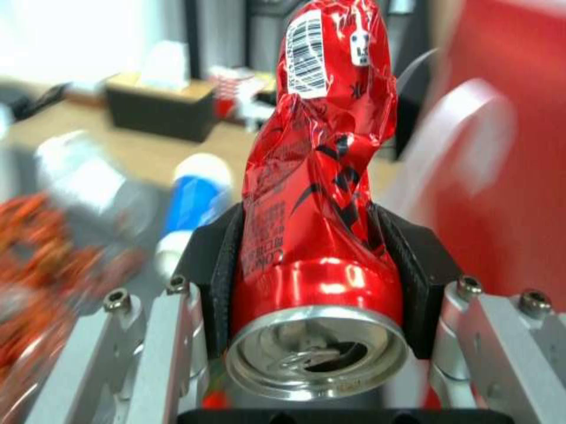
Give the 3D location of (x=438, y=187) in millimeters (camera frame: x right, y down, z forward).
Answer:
(92, -12, 169)

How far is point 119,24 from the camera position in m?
0.65

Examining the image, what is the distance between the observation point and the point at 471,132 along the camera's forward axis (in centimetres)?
13.7

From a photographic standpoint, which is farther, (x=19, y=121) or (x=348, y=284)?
(x=19, y=121)

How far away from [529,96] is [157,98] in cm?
62.6

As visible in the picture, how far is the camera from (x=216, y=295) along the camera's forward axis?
0.09 meters

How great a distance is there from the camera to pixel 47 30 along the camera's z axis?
27.22 inches

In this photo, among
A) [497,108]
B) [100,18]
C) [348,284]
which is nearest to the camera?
[348,284]

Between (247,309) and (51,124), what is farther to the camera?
(51,124)

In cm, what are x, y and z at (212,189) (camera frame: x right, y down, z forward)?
(-10.4, -2.6, 42.2)

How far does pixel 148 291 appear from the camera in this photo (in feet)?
1.20

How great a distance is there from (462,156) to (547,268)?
55 mm

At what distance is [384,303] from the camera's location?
9.0 centimetres

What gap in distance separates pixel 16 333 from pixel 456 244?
0.41m

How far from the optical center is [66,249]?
392 mm

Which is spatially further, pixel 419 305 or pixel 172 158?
pixel 172 158

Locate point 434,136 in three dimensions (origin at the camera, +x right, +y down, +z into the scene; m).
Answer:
(0.076, -0.029, 0.144)

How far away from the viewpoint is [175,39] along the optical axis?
0.85m

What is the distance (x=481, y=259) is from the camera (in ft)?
0.46

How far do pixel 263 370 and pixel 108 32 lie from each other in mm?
734

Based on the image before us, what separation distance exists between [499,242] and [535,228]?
0.060ft

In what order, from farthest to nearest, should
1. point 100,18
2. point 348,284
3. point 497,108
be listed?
point 100,18
point 497,108
point 348,284

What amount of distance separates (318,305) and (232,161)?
22.14 inches
